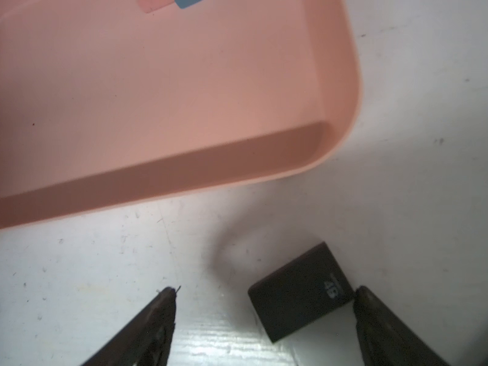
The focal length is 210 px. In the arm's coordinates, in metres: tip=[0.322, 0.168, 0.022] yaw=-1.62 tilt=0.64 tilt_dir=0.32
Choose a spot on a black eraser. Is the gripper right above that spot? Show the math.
Black eraser: at (308, 287)
Spot straight below the gripper: (269, 293)
Error right in the image ≈ 0.019 m
Error up in the image ≈ 0.004 m
Image right, in the arm's axes = (cos(yaw), sin(yaw)) = (cos(-1.62), sin(-1.62)) = (-0.049, -0.999)
Image up, in the arm's axes = (-sin(yaw), cos(yaw)) = (0.999, -0.049)
Move = error right × image right + error up × image up = 0.019 × (-0.049, -0.999) + 0.004 × (0.999, -0.049) = (0.003, -0.019) m
New position = tip + move = (0.322, 0.168) + (0.003, -0.019) = (0.325, 0.149) m
Length of the move = √(0.003² + (-0.019)²) = 0.019 m
Lined up (within 0.02 m)? 0.019 < 0.02, so yes
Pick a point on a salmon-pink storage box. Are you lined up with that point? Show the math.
Salmon-pink storage box: at (127, 104)
Spot straight below the gripper: (269, 293)
Error right in the image ≈ -0.094 m
Error up in the image ≈ 0.100 m
Image right, in the arm's axes = (cos(yaw), sin(yaw)) = (cos(-1.62), sin(-1.62)) = (-0.049, -0.999)
Image up, in the arm's axes = (-sin(yaw), cos(yaw)) = (0.999, -0.049)
Move = error right × image right + error up × image up = -0.094 × (-0.049, -0.999) + 0.100 × (0.999, -0.049) = (0.105, 0.089) m
New position = tip + move = (0.322, 0.168) + (0.105, 0.089) = (0.427, 0.257) m
Length of the move = √(0.105² + 0.089²) = 0.138 m
Lined up (within 0.02 m)? 0.138 ≥ 0.02, so no
